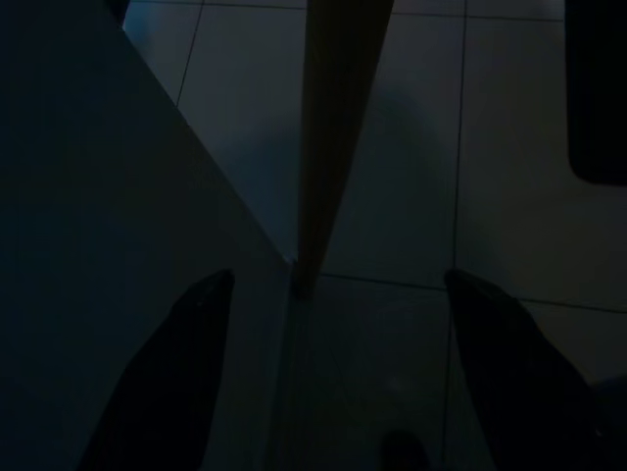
> Which one's further back, the point at (305, 327) or the point at (193, 88)? Reply in plain English.
Of the point at (305, 327) and the point at (193, 88), the one sitting further away is the point at (193, 88).
> I need to know: is the point at (461, 84) over 2000 millimeters from the camera? Write 1 for yes and 0 for no.
0
> What's the range from the camera to the point at (447, 217)? Reply in plain English.
From the lens, the point at (447, 217) is about 710 millimeters away.
> In this picture, how far from the camera is the point at (188, 51)? Reply in plain English.
The point at (188, 51) lies at roughly 853 millimeters from the camera.
